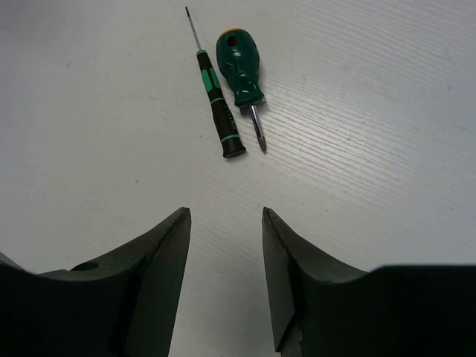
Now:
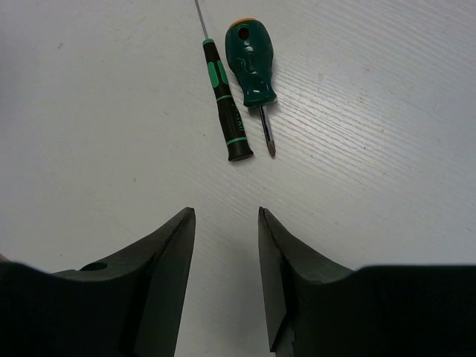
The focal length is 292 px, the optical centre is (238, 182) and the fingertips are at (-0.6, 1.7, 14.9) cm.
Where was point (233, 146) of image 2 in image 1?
[227, 143]
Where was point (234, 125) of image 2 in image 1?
[227, 124]
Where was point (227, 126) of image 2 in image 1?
[220, 125]
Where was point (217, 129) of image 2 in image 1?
[212, 129]
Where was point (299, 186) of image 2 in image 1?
[290, 178]
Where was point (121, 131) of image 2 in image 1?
[123, 137]
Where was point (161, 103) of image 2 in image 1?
[160, 109]
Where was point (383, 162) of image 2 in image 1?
[366, 151]
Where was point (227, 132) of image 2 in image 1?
[221, 130]
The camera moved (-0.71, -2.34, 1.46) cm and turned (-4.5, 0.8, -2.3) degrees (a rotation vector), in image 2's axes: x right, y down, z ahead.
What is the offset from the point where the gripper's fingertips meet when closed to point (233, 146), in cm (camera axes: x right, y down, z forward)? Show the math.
Same point in image 1: (227, 143)
Lens distortion: small
Corrected for the turn = (227, 143) rotated by (4.5, -0.8, 2.3) degrees = (225, 119)
Shift in y = 119 - 146 = -27 px
Pixels from centre = 119 - 182 = -63 px
Depth = (focal length × move down - pixels from centre × move ahead) / shift = (292 × (-2.34) - (-63) × 1.46) / (-27) = (-683.28 - (-91.98)) / (-27) = -591.3 / (-27) = 21.9 cm
Right of the camera = (x - centre x) × depth / focal length = (233 - 238) × 21.9 / 292 = -0.4 cm
Down from the camera = (y - centre y) × depth / focal length = (146 - 182) × 21.9 / 292 = -2.7 cm
From the fingertips = (right, down, depth) - fingertips = (-0.4, -2.7, 21.9) - (-0.6, 1.7, 14.9) = (0.2, -4.4, 7.0) cm
Between the fingers? no
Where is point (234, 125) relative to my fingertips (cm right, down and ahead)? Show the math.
Same point in image 1: (227, 124)
Lens distortion: small
Corrected for the turn = (227, 124) rotated by (4.5, -0.8, 2.3) degrees = (226, 99)
Shift in y = 99 - 125 = -26 px
Pixels from centre = 99 - 182 = -83 px
Depth = (focal length × move down - pixels from centre × move ahead) / shift = (292 × (-2.34) - (-83) × 1.46) / (-26) = (-683.28 - (-121.18)) / (-26) = -562.1 / (-26) = 21.6 cm
Right of the camera = (x - centre x) × depth / focal length = (234 - 238) × 21.6 / 292 = -0.3 cm
Down from the camera = (y - centre y) × depth / focal length = (125 - 182) × 21.6 / 292 = -4.2 cm
From the fingertips = (right, down, depth) - fingertips = (-0.3, -4.2, 21.6) - (-0.6, 1.7, 14.9) = (0.3, -5.9, 6.7) cm
Between the fingers? no
